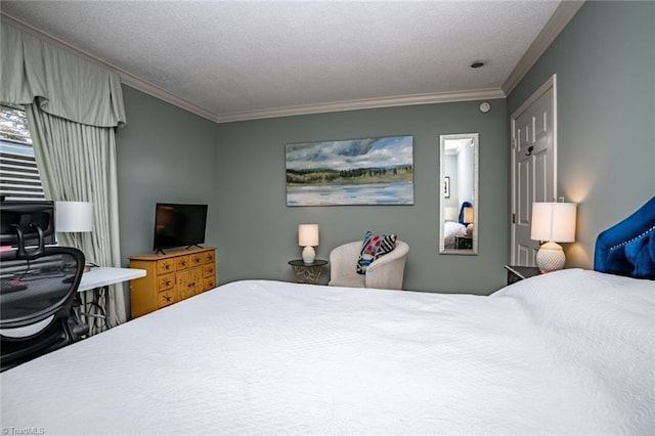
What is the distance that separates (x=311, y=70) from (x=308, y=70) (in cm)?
3

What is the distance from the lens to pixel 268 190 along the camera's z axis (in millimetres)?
4762

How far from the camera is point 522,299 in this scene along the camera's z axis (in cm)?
145

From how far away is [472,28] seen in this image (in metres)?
2.61

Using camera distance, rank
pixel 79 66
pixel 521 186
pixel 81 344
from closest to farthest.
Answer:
pixel 81 344, pixel 79 66, pixel 521 186

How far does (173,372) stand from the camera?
909mm

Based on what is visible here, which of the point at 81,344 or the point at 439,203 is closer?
the point at 81,344

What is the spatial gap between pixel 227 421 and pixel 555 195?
9.04ft

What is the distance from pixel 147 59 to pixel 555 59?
11.3 feet

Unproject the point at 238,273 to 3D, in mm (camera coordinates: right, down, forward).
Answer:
(-1287, 811, 4906)

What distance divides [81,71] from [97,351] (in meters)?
2.86

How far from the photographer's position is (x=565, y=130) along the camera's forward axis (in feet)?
7.89

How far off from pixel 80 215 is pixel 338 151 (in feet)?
9.52

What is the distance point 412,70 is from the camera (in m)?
3.37

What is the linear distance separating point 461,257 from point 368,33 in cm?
275

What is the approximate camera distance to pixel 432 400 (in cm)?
77

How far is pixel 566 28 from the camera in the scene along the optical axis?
2.38 m

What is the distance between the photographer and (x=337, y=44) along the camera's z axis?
2.84 m

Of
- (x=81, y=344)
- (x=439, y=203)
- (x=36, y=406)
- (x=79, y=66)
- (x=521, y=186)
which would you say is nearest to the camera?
(x=36, y=406)

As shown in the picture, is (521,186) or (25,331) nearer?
(25,331)

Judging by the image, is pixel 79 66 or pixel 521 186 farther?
pixel 521 186

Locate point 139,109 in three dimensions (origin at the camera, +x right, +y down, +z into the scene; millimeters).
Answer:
(-1999, -1160, 3592)

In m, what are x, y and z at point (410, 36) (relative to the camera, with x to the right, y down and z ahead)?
(0.67, -1.46, 2.71)
